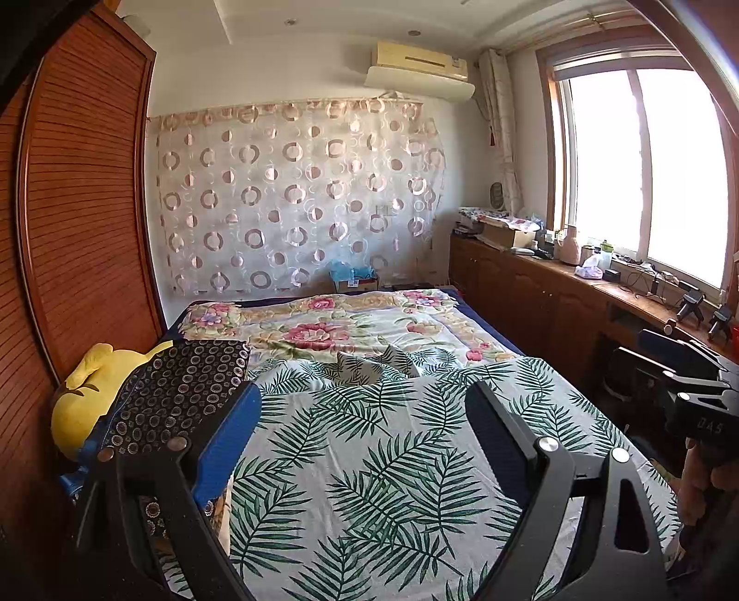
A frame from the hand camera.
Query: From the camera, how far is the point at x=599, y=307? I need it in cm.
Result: It's 102.3 centimetres away.
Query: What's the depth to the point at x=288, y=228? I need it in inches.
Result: Around 75.8 inches.
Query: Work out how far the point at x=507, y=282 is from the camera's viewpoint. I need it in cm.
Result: Somewhere near 167.7 centimetres.
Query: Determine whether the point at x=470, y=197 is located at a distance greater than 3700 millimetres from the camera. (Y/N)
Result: N.
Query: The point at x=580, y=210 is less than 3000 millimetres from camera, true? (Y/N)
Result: Y.
